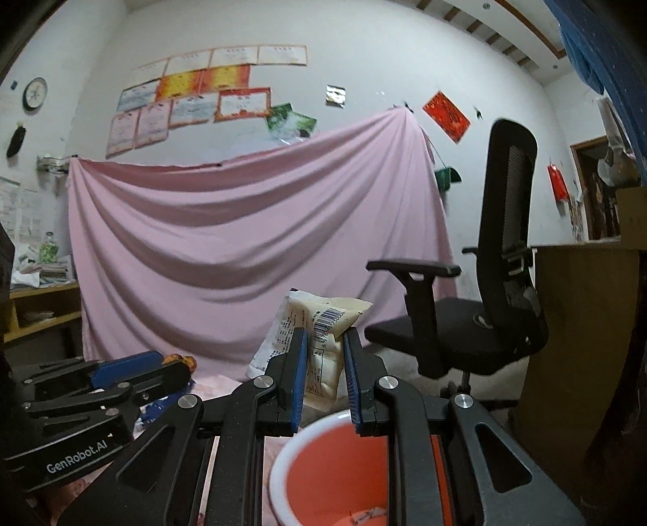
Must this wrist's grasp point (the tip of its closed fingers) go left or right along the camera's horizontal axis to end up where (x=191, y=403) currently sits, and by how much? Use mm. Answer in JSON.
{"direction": "left", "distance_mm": 42}

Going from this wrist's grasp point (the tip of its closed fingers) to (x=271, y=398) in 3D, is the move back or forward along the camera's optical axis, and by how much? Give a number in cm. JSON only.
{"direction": "back", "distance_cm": 5.6}

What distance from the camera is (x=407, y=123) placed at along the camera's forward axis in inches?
44.84

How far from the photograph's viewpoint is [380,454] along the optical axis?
0.314 metres

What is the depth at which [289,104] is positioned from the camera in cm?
104.9

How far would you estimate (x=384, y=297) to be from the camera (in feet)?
3.629

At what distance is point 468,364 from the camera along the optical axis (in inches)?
17.76

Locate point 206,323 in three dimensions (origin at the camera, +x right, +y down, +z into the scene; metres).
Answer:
(-0.460, 0.216, 0.915)

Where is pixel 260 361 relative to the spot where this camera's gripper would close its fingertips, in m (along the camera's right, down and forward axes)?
(-0.037, 0.018, 0.010)

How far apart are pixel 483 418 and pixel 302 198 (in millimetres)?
1051

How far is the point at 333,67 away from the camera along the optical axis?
1.090 metres

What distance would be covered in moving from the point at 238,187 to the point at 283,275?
424 millimetres

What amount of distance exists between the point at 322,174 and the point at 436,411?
43.42 inches

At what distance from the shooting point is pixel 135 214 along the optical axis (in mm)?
857

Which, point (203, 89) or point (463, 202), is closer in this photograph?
point (203, 89)

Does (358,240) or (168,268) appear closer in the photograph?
(168,268)

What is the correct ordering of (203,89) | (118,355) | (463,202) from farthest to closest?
1. (463,202)
2. (203,89)
3. (118,355)

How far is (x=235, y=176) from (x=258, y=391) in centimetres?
104.1

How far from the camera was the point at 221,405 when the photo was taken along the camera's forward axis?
68 millimetres

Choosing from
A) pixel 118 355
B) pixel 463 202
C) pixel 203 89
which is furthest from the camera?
pixel 463 202

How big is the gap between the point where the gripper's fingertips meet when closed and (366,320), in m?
0.992

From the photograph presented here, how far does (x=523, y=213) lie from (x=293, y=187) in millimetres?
882

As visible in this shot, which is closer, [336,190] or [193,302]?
[193,302]

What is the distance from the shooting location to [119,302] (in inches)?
32.12

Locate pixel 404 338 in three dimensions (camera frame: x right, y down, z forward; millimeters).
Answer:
(210, 170, 578)

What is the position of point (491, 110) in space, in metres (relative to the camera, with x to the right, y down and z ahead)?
(1.424, -1.329, 1.380)

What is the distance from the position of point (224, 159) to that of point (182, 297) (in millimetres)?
637
